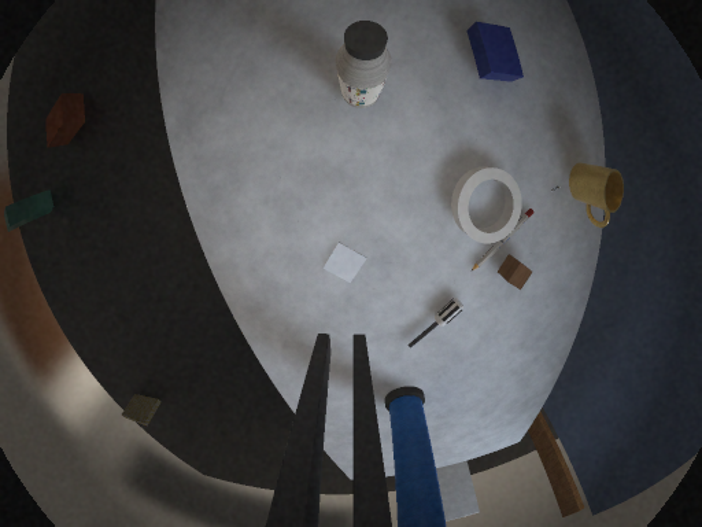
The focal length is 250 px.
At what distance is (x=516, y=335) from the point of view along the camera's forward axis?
1.370 feet

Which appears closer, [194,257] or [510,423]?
[510,423]

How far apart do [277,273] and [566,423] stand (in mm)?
1221

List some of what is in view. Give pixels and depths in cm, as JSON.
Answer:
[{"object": "mug", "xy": [592, 190], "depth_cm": 23.6}, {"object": "screwdriver", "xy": [442, 317], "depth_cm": 37.0}, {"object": "cube", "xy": [514, 272], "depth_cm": 31.8}, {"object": "bottle", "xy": [365, 67], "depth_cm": 14.7}, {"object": "pencil", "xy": [499, 244], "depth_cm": 32.9}, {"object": "box", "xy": [494, 52], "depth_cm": 19.4}]

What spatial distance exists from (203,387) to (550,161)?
2.34 m

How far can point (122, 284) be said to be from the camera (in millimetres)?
1210

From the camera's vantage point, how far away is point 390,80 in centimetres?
25.1

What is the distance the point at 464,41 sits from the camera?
216 mm

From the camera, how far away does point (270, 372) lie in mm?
461

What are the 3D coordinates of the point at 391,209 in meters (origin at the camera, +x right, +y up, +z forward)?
(0.054, 0.073, 0.323)

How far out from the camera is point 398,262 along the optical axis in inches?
13.96

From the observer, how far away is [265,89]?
25.5cm

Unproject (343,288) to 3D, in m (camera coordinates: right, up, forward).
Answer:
(-0.011, -0.039, 0.374)

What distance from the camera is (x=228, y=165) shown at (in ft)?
0.97

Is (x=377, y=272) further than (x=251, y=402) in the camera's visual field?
No

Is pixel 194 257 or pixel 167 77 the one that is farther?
pixel 194 257

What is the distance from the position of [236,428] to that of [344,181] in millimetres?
2590

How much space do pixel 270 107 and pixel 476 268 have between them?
375 mm
